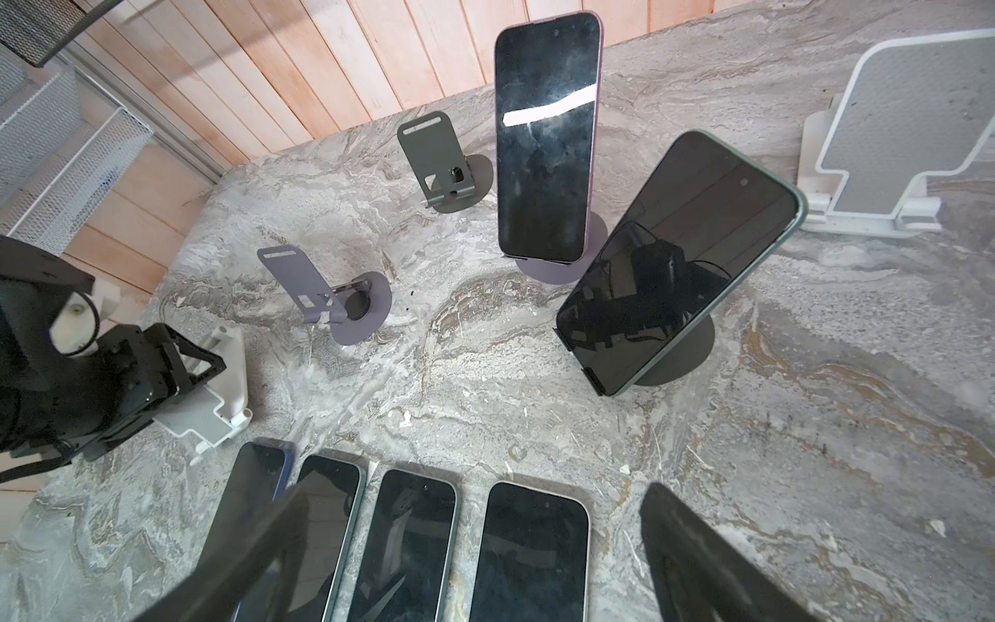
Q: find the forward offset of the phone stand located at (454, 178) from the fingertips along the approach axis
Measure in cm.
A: roughly 33.0 cm
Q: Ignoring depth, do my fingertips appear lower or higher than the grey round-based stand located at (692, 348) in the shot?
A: lower
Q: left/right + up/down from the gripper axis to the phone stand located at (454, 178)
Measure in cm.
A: left by 1.6 cm; up by 3.3 cm
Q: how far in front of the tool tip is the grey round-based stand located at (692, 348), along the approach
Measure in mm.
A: roughly 144 mm
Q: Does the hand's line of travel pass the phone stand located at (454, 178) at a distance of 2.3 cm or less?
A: no
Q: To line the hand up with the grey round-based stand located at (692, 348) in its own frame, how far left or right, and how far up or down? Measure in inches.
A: right by 6.3 in; down by 2.0 in
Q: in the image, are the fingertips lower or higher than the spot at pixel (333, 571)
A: higher
